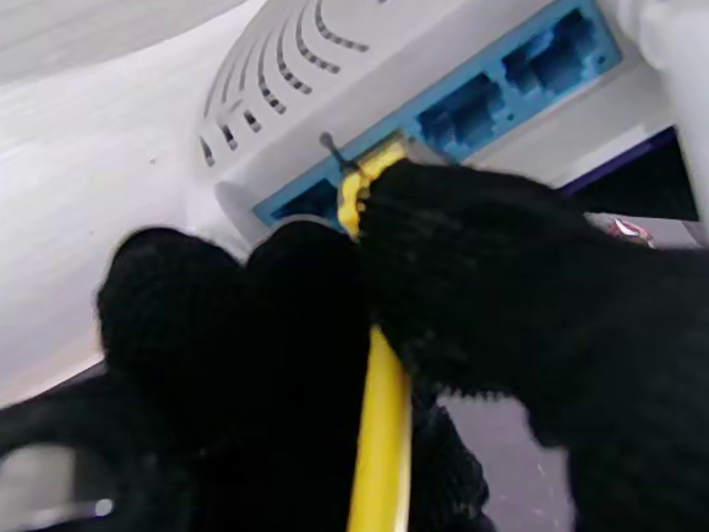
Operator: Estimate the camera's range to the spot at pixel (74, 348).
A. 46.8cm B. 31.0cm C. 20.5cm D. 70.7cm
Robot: A
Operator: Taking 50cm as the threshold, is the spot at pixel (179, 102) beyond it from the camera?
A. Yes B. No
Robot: B
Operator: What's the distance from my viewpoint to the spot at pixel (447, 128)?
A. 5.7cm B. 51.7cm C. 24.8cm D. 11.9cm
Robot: D
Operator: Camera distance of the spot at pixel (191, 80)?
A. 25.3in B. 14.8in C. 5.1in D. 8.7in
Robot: D
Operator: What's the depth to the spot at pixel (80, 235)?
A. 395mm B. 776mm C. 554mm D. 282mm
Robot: D
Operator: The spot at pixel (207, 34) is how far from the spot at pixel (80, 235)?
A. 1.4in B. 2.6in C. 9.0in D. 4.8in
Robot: D
